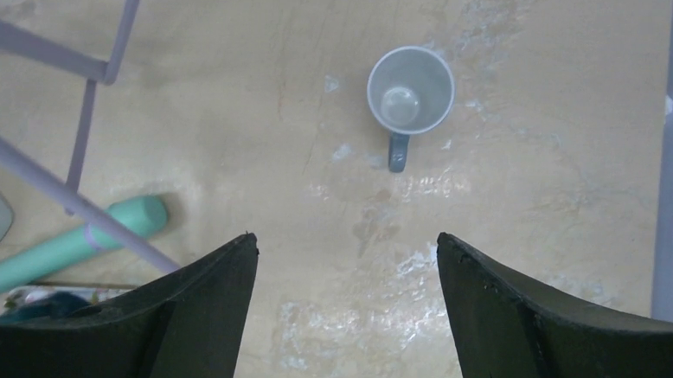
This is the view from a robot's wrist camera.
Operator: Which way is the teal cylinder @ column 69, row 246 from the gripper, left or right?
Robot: left
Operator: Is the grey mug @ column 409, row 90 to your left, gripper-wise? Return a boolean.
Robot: False
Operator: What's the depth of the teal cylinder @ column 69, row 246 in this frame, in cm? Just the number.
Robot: 36.3
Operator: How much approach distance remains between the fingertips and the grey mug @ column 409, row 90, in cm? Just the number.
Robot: 25.0
